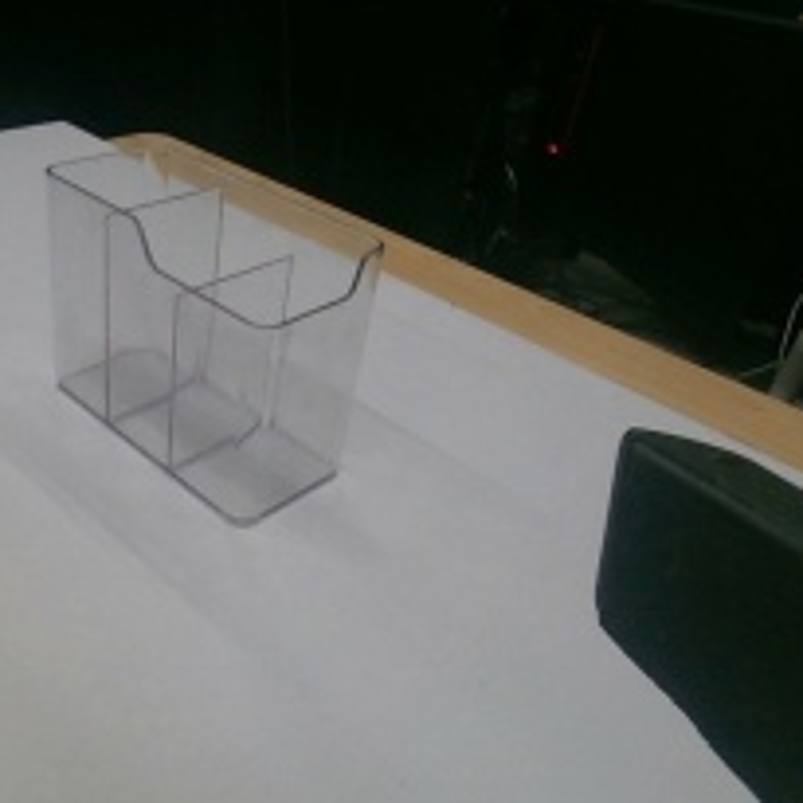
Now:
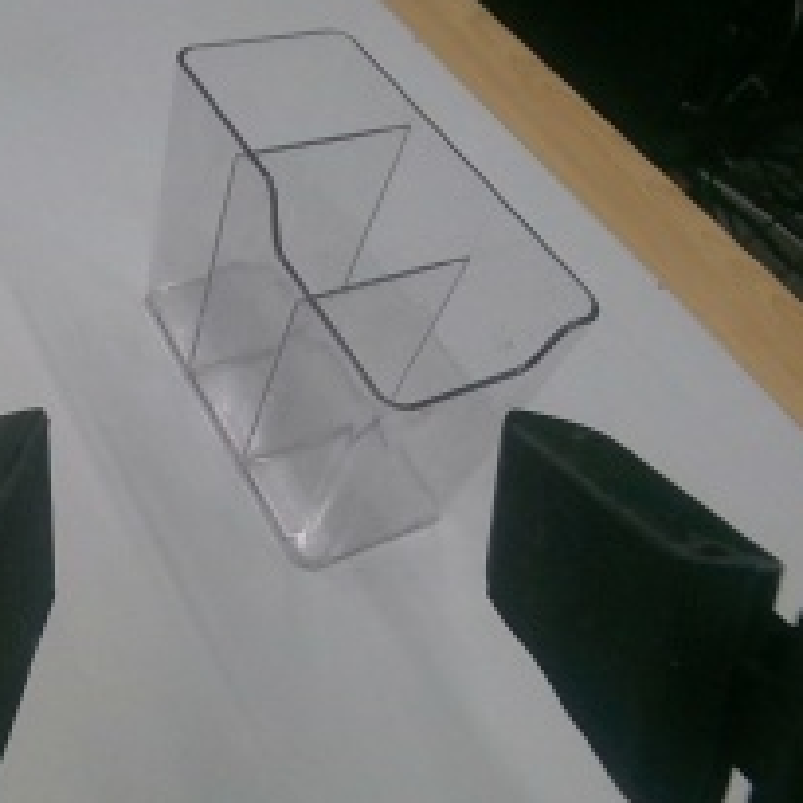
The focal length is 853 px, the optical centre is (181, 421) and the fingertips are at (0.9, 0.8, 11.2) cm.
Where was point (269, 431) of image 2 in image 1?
[183, 446]
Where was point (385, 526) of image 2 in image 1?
[295, 487]
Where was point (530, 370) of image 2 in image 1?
[355, 292]
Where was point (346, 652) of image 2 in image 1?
[294, 574]
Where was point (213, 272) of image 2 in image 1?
[108, 358]
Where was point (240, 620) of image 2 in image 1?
[200, 572]
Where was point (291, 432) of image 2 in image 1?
[200, 443]
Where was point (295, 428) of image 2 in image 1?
[202, 440]
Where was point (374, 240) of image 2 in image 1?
[225, 254]
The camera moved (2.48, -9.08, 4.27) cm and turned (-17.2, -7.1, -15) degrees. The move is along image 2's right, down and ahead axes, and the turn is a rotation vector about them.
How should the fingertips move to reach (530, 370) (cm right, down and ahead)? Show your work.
Same point in image 1: (355, 292)
Lens distortion: small
Without the rotation = (355, 292) rotated by (17.2, 7.1, 15) degrees = (557, 75)
Parallax in y = 75 - 370 = -295 px
Pixels from centre = 75 - 421 = -346 px
Depth = (focal length * move down - pixels from centre * move ahead) / parallax = (853 * (-9.08) - (-346) * 4.27) / (-295) = (-7745.24 - (-1477.42)) / (-295) = -6267.82 / (-295) = 21.2 cm
Right of the camera = (x - centre x) * depth / focal length = (530 - 181) * 21.2 / 853 = 8.7 cm
Down from the camera = (y - centre y) * depth / focal length = (370 - 421) * 21.2 / 853 = -1.3 cm
From the fingertips = (right, down, depth) - fingertips = (8.7, -1.3, 21.2) - (0.9, 0.8, 11.2) = (7.8, -2.1, 10.0) cm
Between the fingers? no
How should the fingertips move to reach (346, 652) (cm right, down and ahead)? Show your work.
Same point in image 1: (294, 574)
Lens distortion: small
Without the rotation = (294, 574) rotated by (17.2, 7.1, 15) degrees = (391, 357)
Parallax in y = 357 - 652 = -295 px
Pixels from centre = 357 - 421 = -64 px
Depth = (focal length * move down - pixels from centre * move ahead) / parallax = (853 * (-9.08) - (-64) * 4.27) / (-295) = (-7745.24 - (-273.28)) / (-295) = -7471.96 / (-295) = 25.3 cm
Right of the camera = (x - centre x) * depth / focal length = (346 - 181) * 25.3 / 853 = 4.9 cm
Down from the camera = (y - centre y) * depth / focal length = (652 - 421) * 25.3 / 853 = 6.9 cm
From the fingertips = (right, down, depth) - fingertips = (4.9, 6.9, 25.3) - (0.9, 0.8, 11.2) = (4.0, 6.1, 14.1) cm
Between the fingers? no
